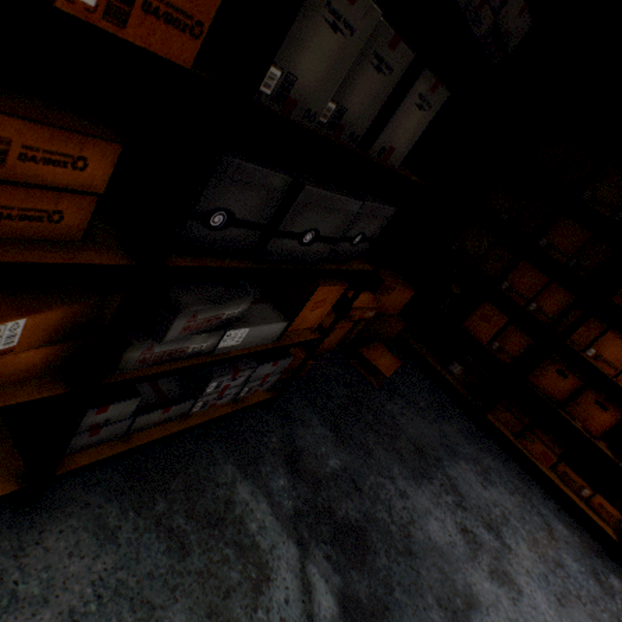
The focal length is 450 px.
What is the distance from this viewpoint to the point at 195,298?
52.9 inches

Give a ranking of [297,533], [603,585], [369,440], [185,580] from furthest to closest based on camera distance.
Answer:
[603,585] > [369,440] > [297,533] > [185,580]

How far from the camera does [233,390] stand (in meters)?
2.01

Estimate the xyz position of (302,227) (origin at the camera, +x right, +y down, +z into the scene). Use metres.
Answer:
(-0.03, -0.26, 1.37)

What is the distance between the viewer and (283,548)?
5.89 ft

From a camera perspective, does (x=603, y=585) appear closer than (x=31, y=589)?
No

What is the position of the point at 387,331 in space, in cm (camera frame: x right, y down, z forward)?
(61, 16, 363)

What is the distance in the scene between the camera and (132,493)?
1606 millimetres

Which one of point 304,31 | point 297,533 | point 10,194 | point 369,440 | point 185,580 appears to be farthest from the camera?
point 369,440

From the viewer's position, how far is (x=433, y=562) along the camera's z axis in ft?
7.30

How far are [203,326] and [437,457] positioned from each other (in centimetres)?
216

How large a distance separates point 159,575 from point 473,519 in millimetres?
1927

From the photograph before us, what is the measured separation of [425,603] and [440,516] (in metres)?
0.58

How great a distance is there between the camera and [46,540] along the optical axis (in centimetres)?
134

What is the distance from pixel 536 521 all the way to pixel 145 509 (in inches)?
105

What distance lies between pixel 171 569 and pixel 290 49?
1.56 m

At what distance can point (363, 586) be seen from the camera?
1887 millimetres

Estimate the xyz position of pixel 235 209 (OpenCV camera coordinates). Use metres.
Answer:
(-0.20, -0.27, 1.14)

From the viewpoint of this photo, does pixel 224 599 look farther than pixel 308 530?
No

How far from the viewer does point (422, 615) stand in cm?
195

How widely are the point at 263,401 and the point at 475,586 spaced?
1.37 m

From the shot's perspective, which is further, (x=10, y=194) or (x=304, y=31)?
(x=304, y=31)

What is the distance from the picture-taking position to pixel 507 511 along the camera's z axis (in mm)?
2977
